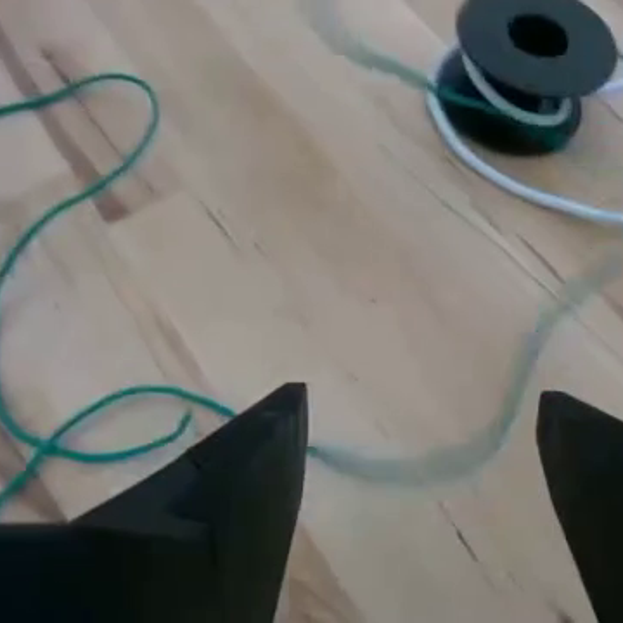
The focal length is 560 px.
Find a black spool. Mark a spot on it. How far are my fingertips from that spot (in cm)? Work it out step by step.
Where the fingertips would meet: at (429, 410), depth ~ 10.9 cm
Black spool: at (539, 45), depth ~ 23.6 cm
Ahead = object depth - fingertip depth = 23.6 - 10.9 = 12.7 cm
Right of the fingertips ~ 5.9 cm
Down from the fingertips ~ -13.2 cm
Total distance = sqrt(ahead**2 + right**2 + down**2) = sqrt(12.7**2 + 5.9**2 + (-13.2)**2) = 19.2 cm
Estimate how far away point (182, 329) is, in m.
0.20
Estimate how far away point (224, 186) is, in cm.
22.4
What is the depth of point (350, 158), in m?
0.24
